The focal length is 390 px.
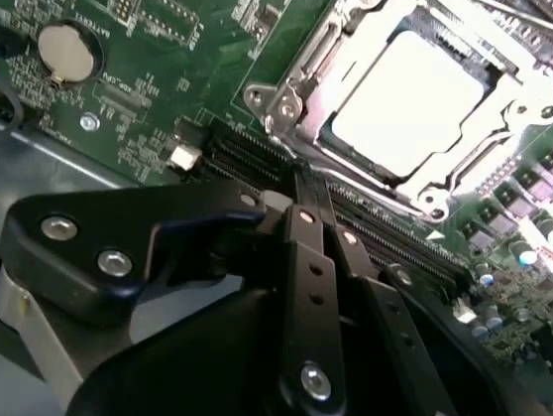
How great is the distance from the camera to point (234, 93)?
5.98 inches

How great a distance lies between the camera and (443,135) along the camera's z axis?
149mm

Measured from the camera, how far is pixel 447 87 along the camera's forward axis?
137mm

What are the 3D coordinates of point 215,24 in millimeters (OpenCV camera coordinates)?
(-22, -65, 139)

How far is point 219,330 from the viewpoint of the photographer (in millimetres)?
75

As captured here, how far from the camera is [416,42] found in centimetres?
13.0

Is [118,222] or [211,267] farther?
[211,267]

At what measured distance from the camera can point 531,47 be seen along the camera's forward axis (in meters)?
0.135

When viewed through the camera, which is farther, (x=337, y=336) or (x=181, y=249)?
(x=181, y=249)

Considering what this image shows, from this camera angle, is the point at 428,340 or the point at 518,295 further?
the point at 518,295

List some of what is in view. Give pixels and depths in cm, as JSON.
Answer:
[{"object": "cpu", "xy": [406, 90], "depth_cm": 13.9}, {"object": "coin battery", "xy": [68, 53], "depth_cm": 14.1}]

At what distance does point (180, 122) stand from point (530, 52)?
130 millimetres

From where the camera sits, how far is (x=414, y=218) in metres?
0.178

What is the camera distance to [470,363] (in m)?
0.095

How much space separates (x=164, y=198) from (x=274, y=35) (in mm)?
76

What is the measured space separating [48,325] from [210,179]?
0.107 meters

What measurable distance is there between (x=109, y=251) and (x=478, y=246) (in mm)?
159

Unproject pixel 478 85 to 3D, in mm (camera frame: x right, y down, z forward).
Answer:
(70, -42, 136)
